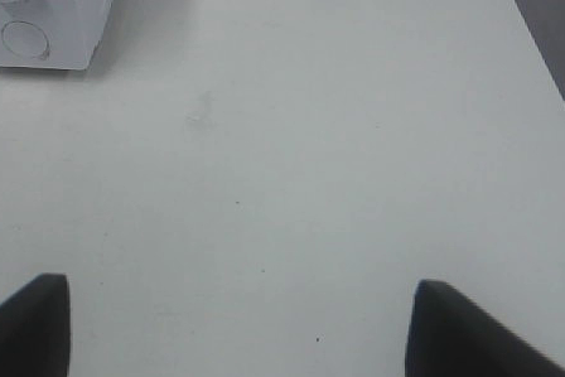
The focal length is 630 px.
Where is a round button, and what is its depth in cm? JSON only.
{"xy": [24, 39], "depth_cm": 49.2}
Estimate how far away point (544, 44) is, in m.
0.907
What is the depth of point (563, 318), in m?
0.392
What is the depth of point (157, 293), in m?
0.393
